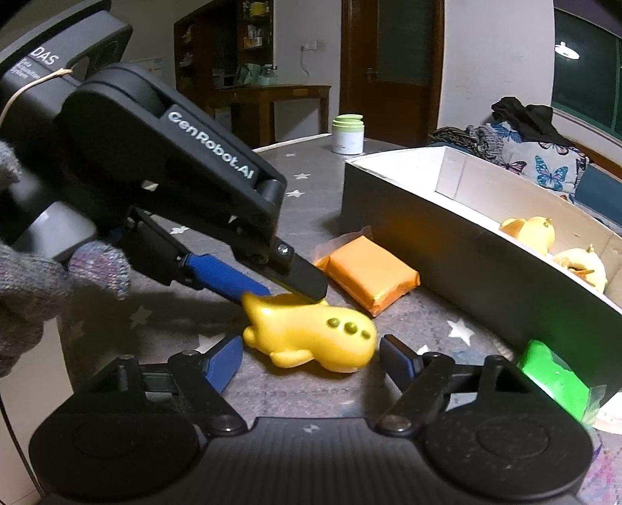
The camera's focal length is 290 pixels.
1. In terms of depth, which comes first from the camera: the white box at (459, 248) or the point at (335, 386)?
The point at (335, 386).
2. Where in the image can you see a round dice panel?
I can't find the round dice panel in this picture.
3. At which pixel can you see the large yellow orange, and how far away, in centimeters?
I'd need a view that shows the large yellow orange, and this one doesn't.
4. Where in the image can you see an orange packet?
(369, 276)
